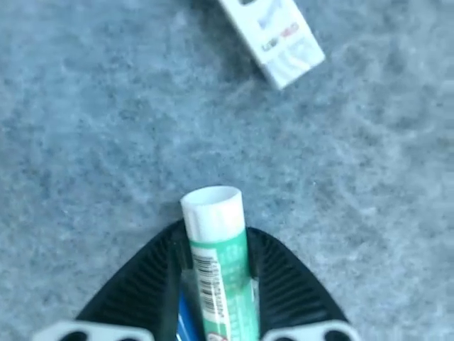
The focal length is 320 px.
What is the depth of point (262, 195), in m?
0.11
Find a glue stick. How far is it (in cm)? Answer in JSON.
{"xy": [216, 263], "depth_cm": 10.4}
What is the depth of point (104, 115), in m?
0.10
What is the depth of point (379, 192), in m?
0.12
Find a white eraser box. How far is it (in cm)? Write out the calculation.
Position in the image: (273, 32)
Edges: (247, 46), (300, 12)
Size in pixels = √((300 − 247)² + (46 − 12)²) = 63 px
Actual size ≈ 1.6 cm
Depth = focal length × actual size ÷ size in pixels = 320 × 1.6 ÷ 63 = 8.1 cm
